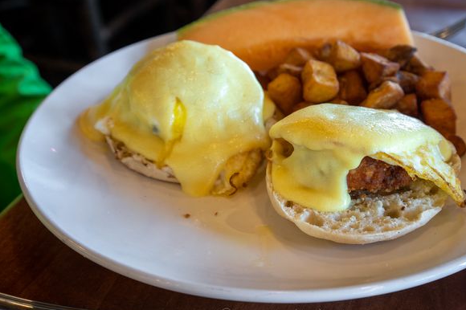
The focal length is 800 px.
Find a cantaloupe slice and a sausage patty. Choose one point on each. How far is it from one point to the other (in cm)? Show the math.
Cantaloupe slice: at (301, 26), depth: about 54.7 cm
Sausage patty: at (377, 177), depth: about 41.5 cm
Difference across the image: about 10.6 cm
Depth difference = 54.7 - 41.5 = 13.2 cm
Straight-line distance = sqrt(difference across the image^2 + depth difference^2) = sqrt(10.6^2 + 13.2^2) = 16.9 cm
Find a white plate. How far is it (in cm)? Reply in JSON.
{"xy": [251, 222], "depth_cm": 43.3}
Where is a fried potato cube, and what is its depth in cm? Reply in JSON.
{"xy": [383, 95], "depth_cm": 46.2}
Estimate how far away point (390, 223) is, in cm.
40.5
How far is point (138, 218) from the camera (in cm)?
43.2
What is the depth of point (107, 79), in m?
0.539
